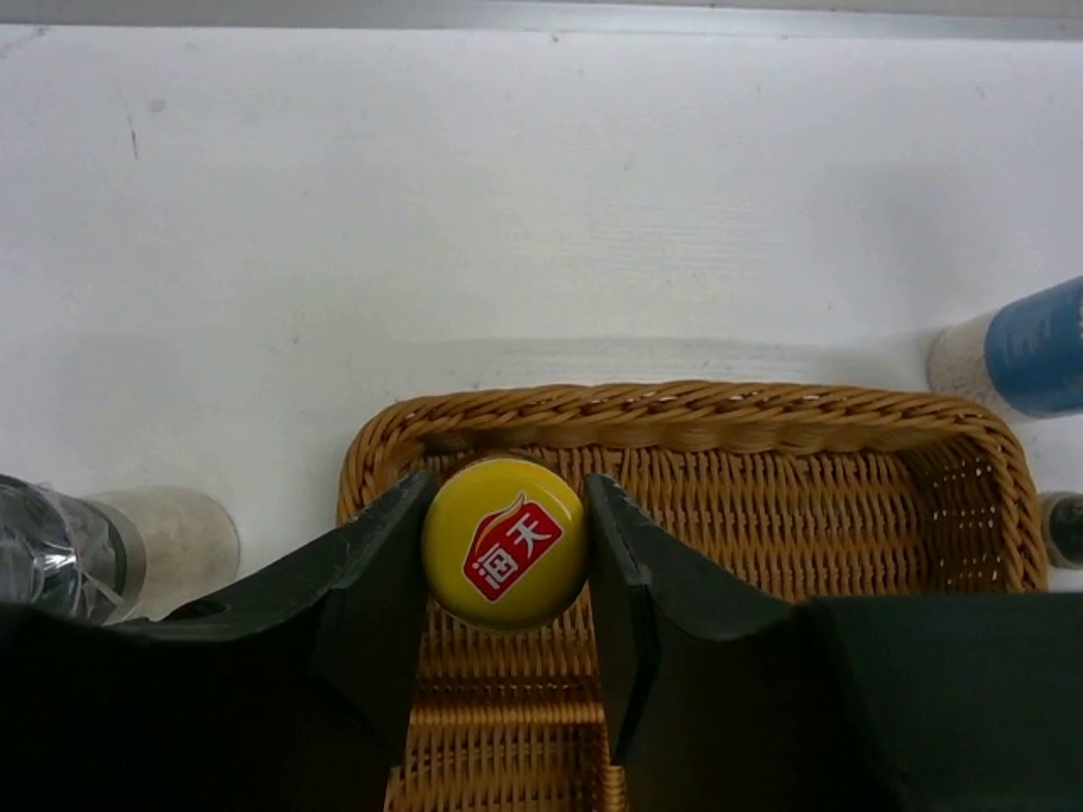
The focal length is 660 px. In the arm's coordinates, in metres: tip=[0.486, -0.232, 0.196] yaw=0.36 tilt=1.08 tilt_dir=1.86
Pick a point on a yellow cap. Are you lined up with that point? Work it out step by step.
Yellow cap: pixel (505, 533)
Spot straight below the gripper: (508, 488)
Error right in the picture ≈ -0.003 m
Error up in the picture ≈ -0.011 m
Picture right, in the arm's axes = (cos(yaw), sin(yaw)) = (cos(0.36), sin(0.36)) = (0.936, 0.352)
Picture up, in the arm's axes = (-sin(yaw), cos(yaw)) = (-0.352, 0.936)
Move = error right * picture right + error up * picture up = -0.003 * (0.936, 0.352) + (-0.011) * (-0.352, 0.936) = (0.001, -0.011) m
Target = tip + move = (0.486, -0.232) + (0.001, -0.011) = (0.487, -0.243) m
Distance to move = sqrt(0.001^2 + (-0.011)^2) = 0.011 m
Lined up (within 0.02 m)? 0.011 < 0.02, so yes
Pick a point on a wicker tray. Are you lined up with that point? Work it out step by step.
Wicker tray: pixel (814, 489)
Spot straight below the gripper: (508, 488)
Error right in the picture ≈ 0.166 m
Error up in the picture ≈ 0.012 m
Picture right, in the arm's axes = (cos(yaw), sin(yaw)) = (cos(0.36), sin(0.36)) = (0.936, 0.352)
Picture up, in the arm's axes = (-sin(yaw), cos(yaw)) = (-0.352, 0.936)
Move = error right * picture right + error up * picture up = 0.166 * (0.936, 0.352) + 0.012 * (-0.352, 0.936) = (0.151, 0.070) m
Target = tip + move = (0.486, -0.232) + (0.151, 0.070) = (0.637, -0.162) m
Distance to move = sqrt(0.151^2 + 0.070^2) = 0.166 m
Lined up (within 0.02 m)? 0.166 >= 0.02, so no
